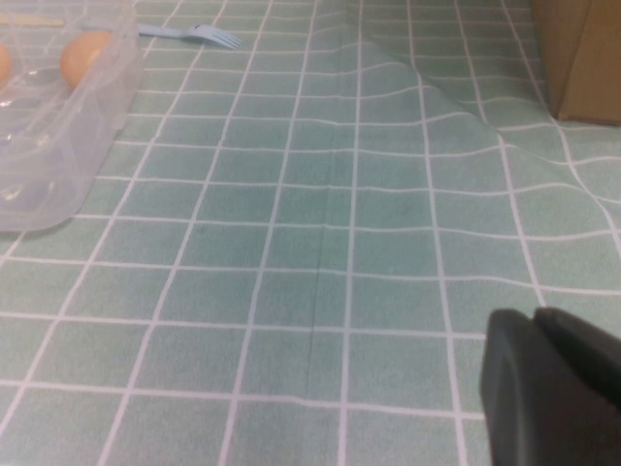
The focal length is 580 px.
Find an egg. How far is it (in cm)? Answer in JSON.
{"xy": [82, 50], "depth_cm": 43.4}
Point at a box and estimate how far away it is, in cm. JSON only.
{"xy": [578, 31], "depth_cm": 37.8}
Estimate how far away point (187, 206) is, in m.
0.358
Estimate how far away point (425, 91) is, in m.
0.451
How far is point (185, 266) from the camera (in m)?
0.318
